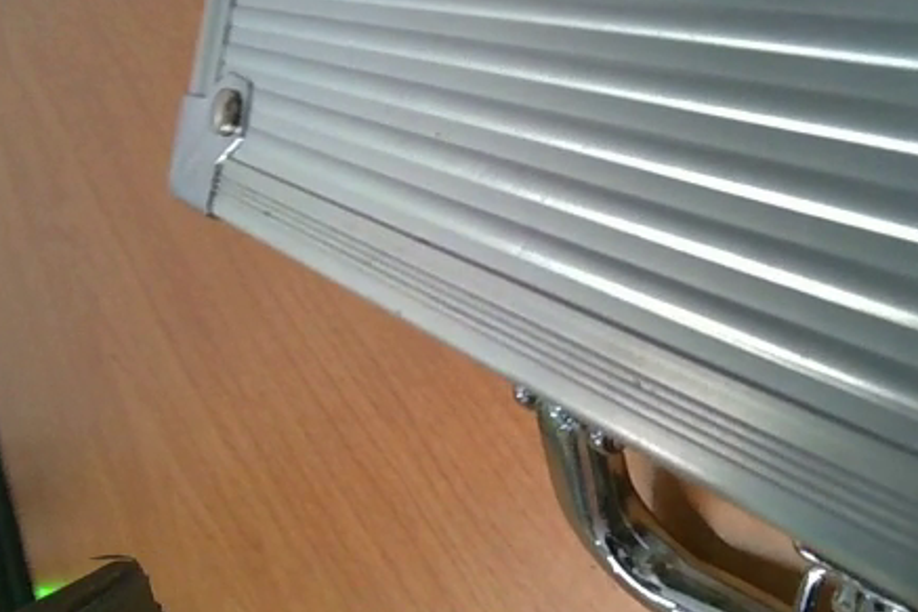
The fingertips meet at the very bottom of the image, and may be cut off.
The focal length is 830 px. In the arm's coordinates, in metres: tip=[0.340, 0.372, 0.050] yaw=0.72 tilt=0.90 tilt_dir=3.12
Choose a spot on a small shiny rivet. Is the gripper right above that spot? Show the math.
Small shiny rivet: at (230, 108)
Going straight down, the gripper lands at: (704, 569)
Error right in the image ≈ -0.032 m
Error up in the image ≈ 0.061 m
Image right, in the arm's axes = (cos(yaw), sin(yaw)) = (cos(0.72), sin(0.72)) = (0.752, 0.659)
Image up, in the arm's axes = (-sin(yaw), cos(yaw)) = (-0.659, 0.752)
Move = error right · image right + error up · image up = -0.032 · (0.752, 0.659) + 0.061 · (-0.659, 0.752) = (-0.064, 0.025) m
Goal = tip + move = (0.340, 0.372) + (-0.064, 0.025) = (0.276, 0.397) m
Distance to move = √((-0.064)² + 0.025²) = 0.069 m
Lined up (within 0.02 m)? 0.069 ≥ 0.02, so no
